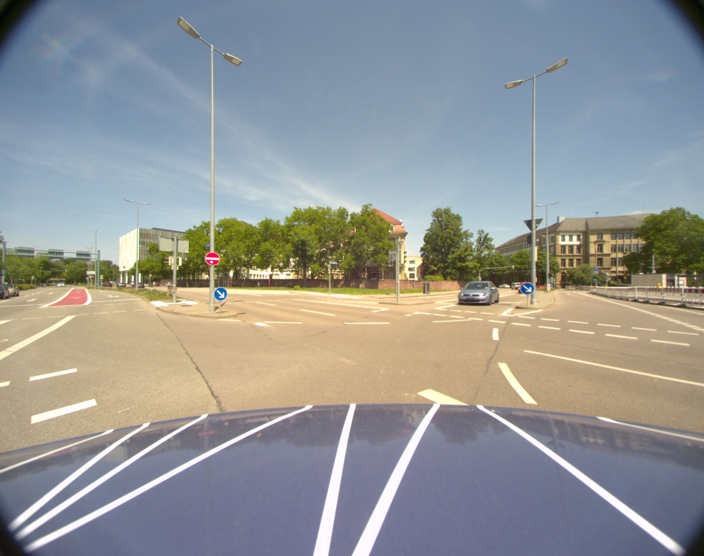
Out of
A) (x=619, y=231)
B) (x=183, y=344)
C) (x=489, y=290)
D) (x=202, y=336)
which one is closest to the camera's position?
(x=183, y=344)

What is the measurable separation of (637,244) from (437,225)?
68.5 meters

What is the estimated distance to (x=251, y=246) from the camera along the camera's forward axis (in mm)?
55293

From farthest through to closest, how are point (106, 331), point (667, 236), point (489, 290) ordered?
point (667, 236), point (489, 290), point (106, 331)

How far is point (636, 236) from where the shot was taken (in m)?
68.9

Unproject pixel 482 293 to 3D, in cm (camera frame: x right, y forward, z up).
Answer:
(765, 1461, -76)

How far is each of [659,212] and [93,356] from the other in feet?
336

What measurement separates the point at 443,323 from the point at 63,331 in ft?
43.7

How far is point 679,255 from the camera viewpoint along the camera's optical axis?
5784 centimetres

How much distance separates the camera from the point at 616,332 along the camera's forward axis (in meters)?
7.01

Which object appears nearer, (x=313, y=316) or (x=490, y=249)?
(x=313, y=316)

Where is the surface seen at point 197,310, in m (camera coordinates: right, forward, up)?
(-8.01, 12.67, -1.55)

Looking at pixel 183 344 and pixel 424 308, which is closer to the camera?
pixel 183 344

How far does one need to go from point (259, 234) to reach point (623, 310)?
58283 millimetres

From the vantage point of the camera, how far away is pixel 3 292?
23790 millimetres

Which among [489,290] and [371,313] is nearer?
[371,313]

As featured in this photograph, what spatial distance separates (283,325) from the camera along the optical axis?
29.2 feet

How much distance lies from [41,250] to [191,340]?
62065mm

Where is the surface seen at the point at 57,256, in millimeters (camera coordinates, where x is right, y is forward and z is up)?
(-53410, 44595, 4432)

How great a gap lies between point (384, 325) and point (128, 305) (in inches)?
732

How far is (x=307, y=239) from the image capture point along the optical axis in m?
37.4

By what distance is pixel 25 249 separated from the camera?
41.9m

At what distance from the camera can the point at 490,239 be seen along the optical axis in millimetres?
62298
